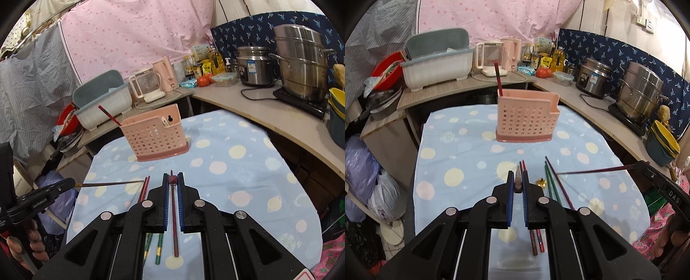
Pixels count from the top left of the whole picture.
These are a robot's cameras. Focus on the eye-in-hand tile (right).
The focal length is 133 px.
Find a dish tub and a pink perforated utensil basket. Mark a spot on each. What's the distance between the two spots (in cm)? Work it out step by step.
Dish tub: pixel (438, 69), depth ≈ 50.6 cm
Pink perforated utensil basket: pixel (527, 117), depth ≈ 36.5 cm
Difference across the image ≈ 51.6 cm
Depth difference = 50.6 - 36.5 = 14.1 cm
Total distance = sqrt(difference across the image^2 + depth difference^2) = sqrt(51.6^2 + 14.1^2) = 53.5 cm
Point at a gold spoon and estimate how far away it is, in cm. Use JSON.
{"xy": [541, 182], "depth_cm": 30.7}
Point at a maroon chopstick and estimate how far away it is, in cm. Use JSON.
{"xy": [560, 184], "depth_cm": 31.4}
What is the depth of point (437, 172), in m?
0.288
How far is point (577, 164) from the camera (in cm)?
37.3
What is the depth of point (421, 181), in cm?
24.9
